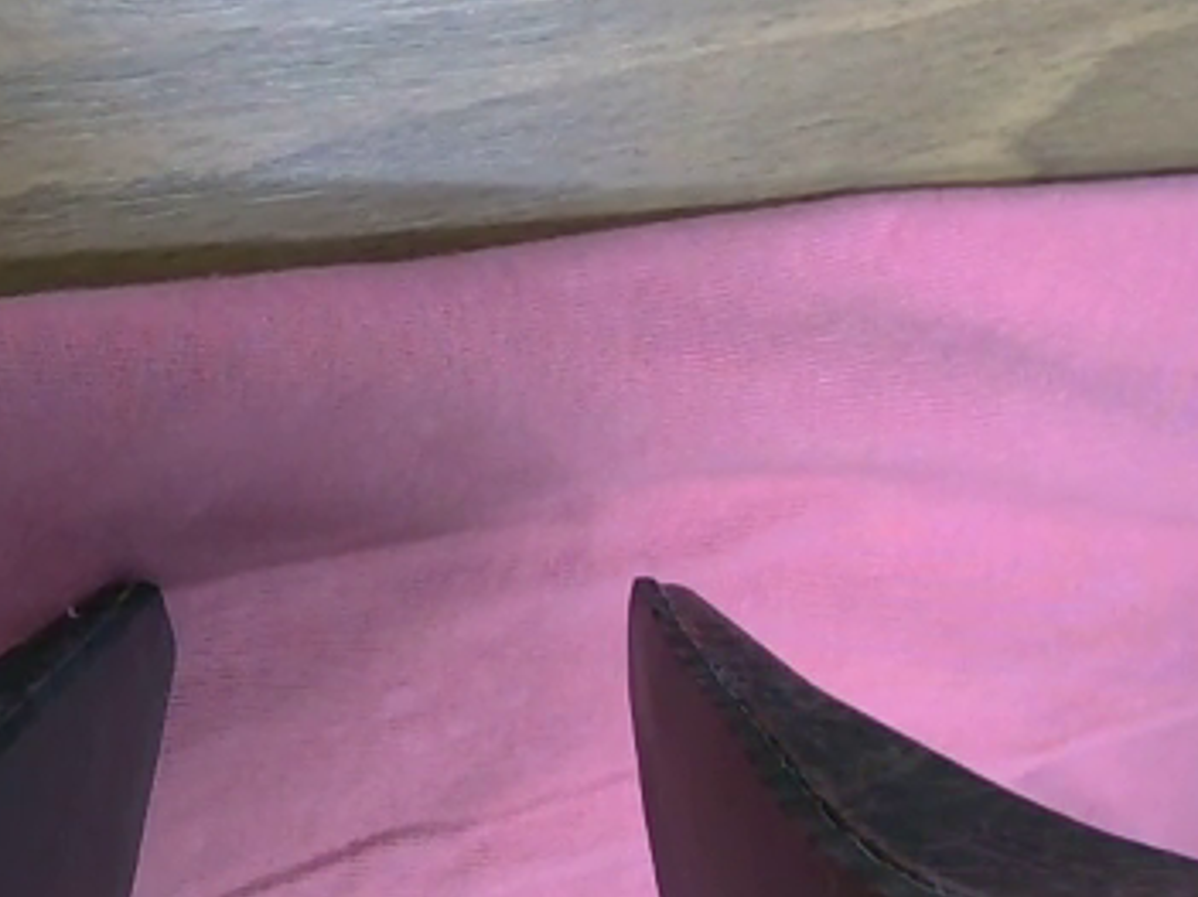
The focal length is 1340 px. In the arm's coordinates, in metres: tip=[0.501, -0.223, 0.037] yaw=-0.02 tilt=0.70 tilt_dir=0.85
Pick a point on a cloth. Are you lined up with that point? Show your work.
Cloth: at (1124, 489)
Where the gripper would land if it went straight down: (340, 554)
Error right in the picture: about 0.149 m
Error up in the picture: about -0.022 m (measured in the arm's xy plane; from this camera angle, the point appears above the landing spot)
Picture right, in the arm's axes = (cos(yaw), sin(yaw)) = (cos(-0.02), sin(-0.02)) = (1.000, -0.020)
Picture up, in the arm's axes = (-sin(yaw), cos(yaw)) = (0.020, 1.000)
Move = error right * picture right + error up * picture up = 0.149 * (1.000, -0.020) + (-0.022) * (0.020, 1.000) = (0.149, -0.025) m
New position = tip + move = (0.501, -0.223) + (0.149, -0.025) = (0.650, -0.248) m
Distance to move = sqrt(0.149^2 + (-0.025)^2) = 0.151 m
Lined up (within 0.02 m)? 0.151 >= 0.02, so no
